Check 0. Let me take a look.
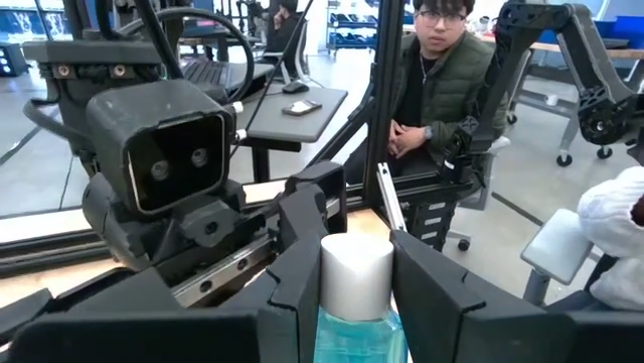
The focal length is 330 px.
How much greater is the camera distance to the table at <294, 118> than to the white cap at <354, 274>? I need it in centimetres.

Approximately 91.2 cm

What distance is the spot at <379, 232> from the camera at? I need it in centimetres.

Approximately 63.1 cm

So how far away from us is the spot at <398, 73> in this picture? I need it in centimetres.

Approximately 57.4 cm

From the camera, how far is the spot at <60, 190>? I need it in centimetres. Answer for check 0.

Approximately 230.2 cm

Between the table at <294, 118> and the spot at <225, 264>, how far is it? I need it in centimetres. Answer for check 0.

Approximately 87.6 cm

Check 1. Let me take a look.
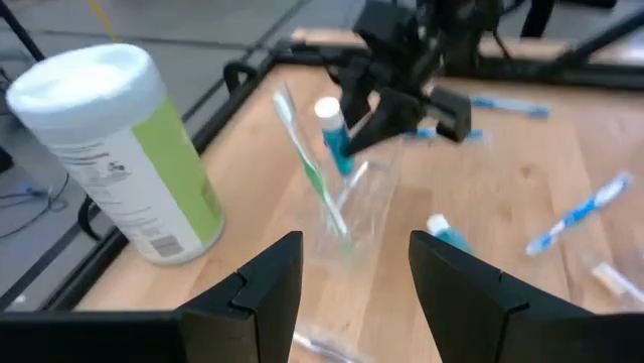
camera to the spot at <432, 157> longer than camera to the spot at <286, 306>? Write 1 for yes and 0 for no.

1

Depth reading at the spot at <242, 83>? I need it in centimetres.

Approximately 60.8 cm

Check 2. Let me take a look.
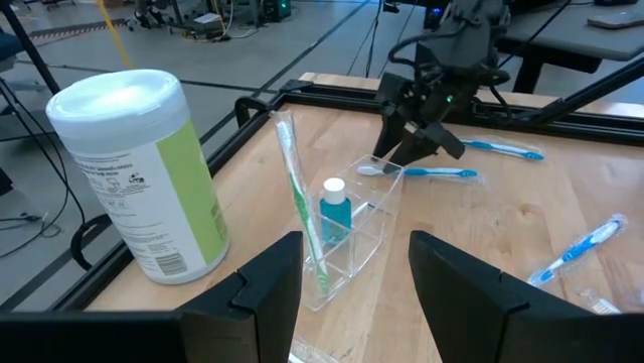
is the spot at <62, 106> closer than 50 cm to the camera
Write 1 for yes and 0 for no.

1

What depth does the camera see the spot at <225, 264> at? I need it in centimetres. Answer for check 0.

Approximately 15.9 cm

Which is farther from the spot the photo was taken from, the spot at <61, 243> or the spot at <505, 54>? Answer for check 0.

The spot at <505, 54>

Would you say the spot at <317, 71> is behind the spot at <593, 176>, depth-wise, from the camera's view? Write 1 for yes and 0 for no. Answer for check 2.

1

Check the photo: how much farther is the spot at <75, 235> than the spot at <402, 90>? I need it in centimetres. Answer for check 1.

Approximately 121.0 cm

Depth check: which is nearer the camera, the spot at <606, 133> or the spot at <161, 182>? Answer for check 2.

The spot at <161, 182>

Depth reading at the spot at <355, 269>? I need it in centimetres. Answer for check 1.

Approximately 35.0 cm

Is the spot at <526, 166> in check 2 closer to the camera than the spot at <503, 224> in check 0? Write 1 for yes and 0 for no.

1

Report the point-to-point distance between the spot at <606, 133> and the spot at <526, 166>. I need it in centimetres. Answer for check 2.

Approximately 17.3 cm

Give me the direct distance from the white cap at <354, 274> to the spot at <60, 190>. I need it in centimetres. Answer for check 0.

Approximately 291.6 cm

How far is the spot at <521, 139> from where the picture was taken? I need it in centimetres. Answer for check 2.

Approximately 57.2 cm

